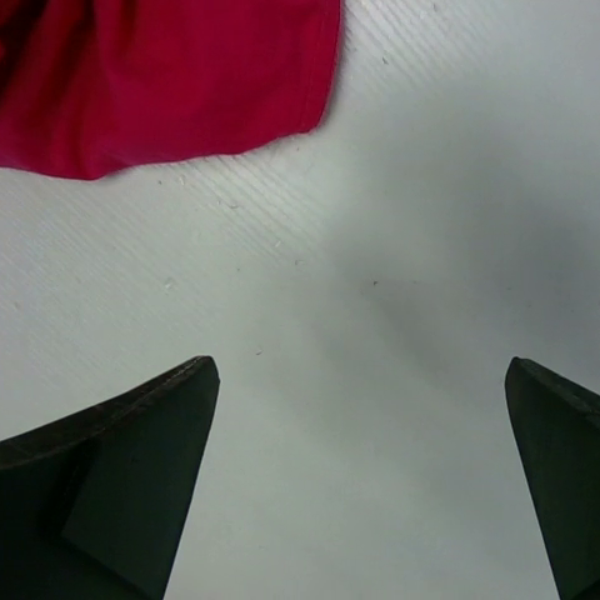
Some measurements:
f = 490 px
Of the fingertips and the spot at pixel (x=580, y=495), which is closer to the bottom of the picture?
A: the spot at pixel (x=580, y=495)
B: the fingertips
A
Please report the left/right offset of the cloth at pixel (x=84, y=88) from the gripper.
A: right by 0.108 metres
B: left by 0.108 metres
B
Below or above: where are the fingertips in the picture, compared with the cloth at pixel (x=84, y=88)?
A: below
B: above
A
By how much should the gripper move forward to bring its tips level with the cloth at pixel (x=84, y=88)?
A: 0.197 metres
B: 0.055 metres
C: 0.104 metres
C
